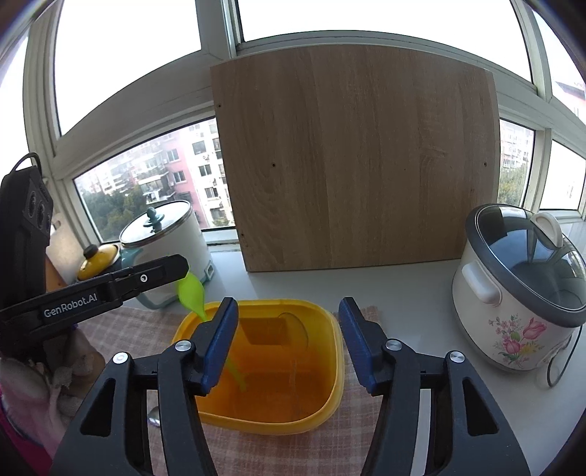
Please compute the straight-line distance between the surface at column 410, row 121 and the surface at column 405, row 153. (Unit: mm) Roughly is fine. ~59 mm.
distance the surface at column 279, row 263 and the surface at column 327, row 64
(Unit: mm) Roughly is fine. ~372 mm.
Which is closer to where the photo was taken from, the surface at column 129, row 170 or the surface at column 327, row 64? The surface at column 327, row 64.
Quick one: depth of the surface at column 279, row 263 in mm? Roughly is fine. ~438 mm.
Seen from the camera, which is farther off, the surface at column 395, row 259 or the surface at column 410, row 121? The surface at column 395, row 259.
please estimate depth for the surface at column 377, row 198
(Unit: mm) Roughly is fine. ~357 mm.
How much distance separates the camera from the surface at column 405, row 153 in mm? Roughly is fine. ~316 mm.
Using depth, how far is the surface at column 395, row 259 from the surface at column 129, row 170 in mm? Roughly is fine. ~704 mm.
